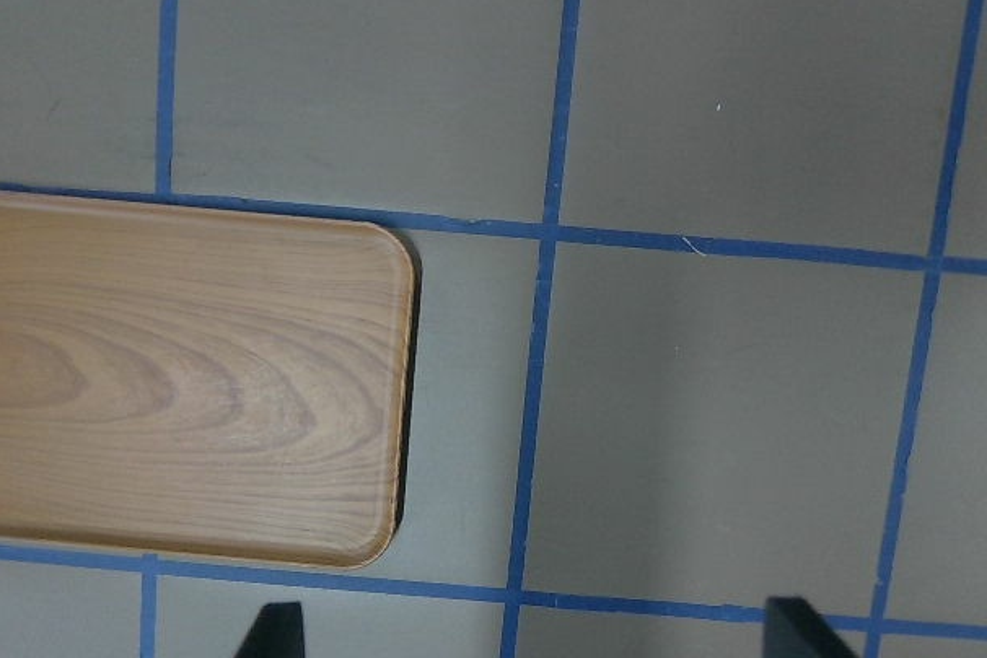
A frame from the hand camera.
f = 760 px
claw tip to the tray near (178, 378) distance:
15.1in
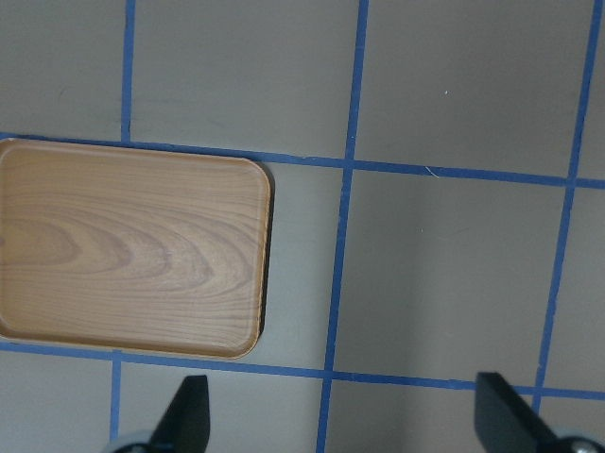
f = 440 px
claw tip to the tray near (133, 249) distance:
15.2in
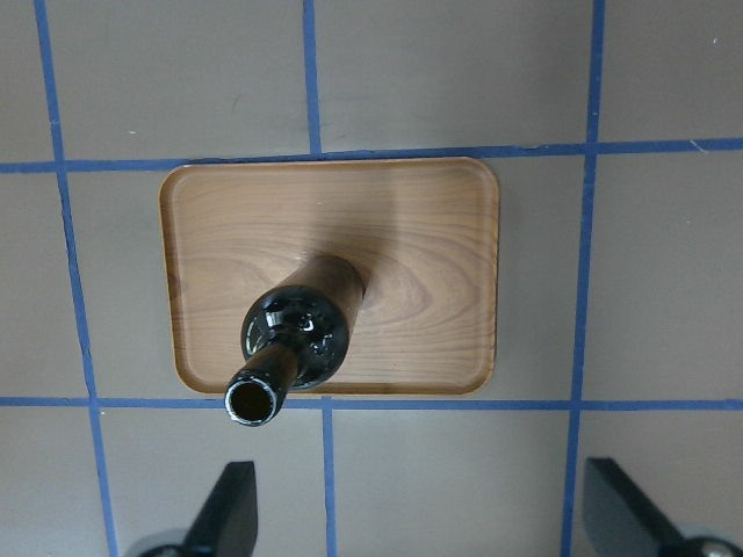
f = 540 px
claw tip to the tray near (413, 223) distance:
13.8in
